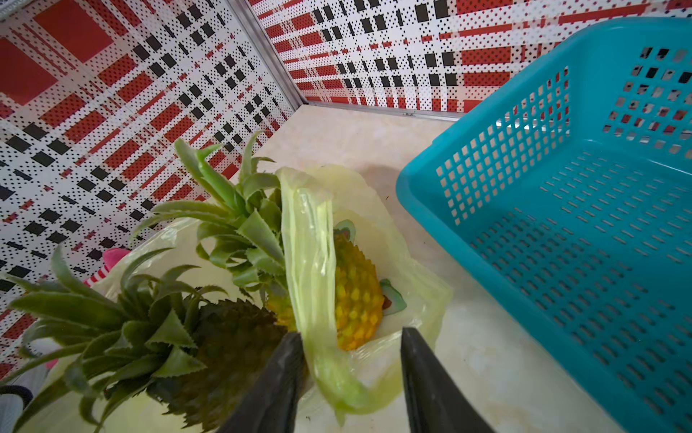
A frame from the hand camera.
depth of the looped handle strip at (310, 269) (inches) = 4.4
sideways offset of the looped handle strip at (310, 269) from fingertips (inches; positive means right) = -0.7
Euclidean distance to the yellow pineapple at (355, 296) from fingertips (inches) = 4.5
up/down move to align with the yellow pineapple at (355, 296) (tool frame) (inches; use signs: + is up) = -2.5
